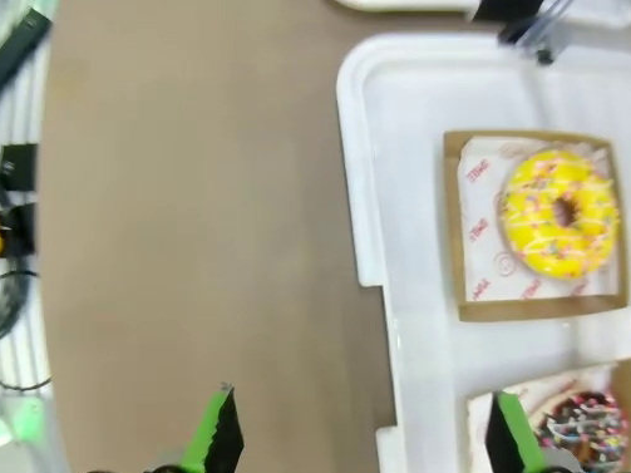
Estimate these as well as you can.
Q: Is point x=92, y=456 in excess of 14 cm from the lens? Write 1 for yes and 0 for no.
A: 1
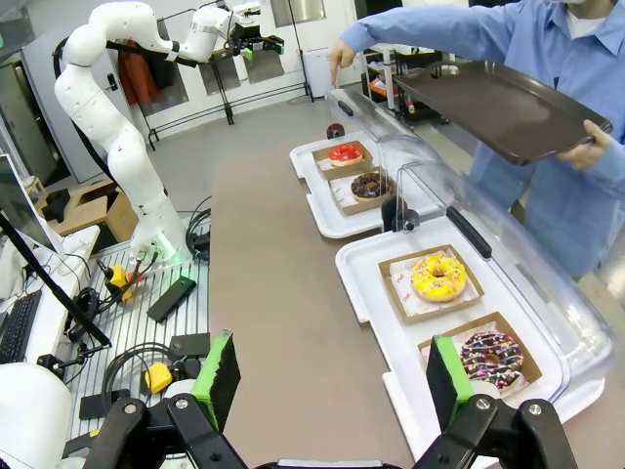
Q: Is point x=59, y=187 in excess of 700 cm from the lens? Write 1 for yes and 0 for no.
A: 0
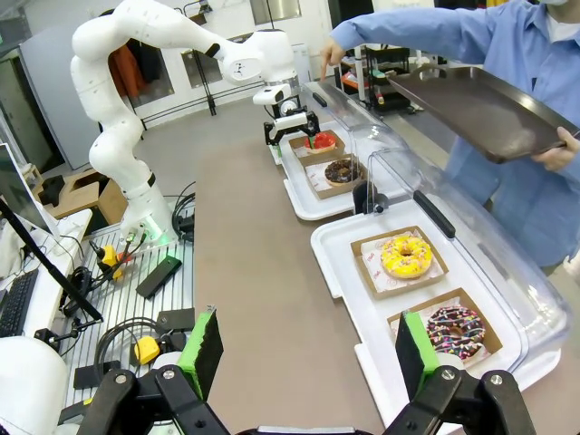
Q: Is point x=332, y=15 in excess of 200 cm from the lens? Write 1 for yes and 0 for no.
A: 1
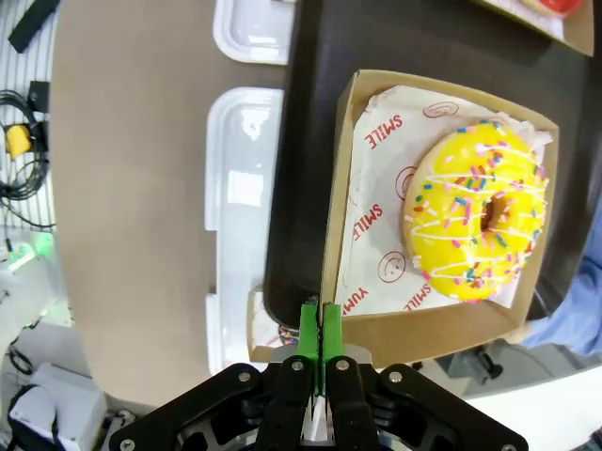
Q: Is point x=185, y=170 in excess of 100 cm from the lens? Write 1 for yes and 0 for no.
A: 0
